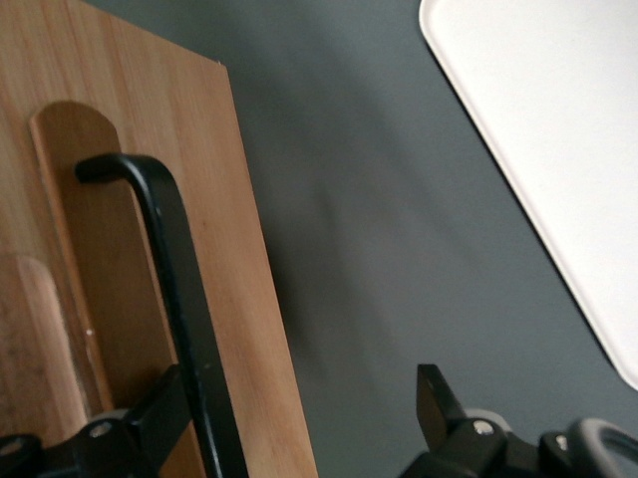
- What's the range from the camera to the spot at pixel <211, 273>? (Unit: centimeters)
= 18.6
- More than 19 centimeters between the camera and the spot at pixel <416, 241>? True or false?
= true
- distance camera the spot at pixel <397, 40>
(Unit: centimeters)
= 33.9
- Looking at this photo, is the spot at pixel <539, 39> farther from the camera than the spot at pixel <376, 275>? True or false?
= false
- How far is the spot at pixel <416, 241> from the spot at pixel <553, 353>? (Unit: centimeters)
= 15.2
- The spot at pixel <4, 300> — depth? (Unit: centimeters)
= 11.3
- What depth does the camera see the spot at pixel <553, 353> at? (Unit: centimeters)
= 33.1
